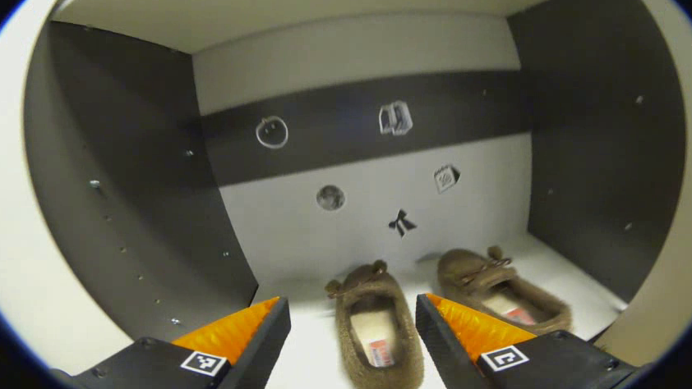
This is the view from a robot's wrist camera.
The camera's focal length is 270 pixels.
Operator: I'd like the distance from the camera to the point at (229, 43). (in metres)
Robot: approximately 0.283 metres
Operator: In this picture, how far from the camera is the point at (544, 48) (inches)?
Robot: approximately 8.9 inches
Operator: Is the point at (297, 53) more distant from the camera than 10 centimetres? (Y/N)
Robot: Y
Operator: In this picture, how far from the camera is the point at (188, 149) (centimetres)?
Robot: approximately 28.1 centimetres
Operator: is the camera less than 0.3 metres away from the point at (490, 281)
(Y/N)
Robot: Y
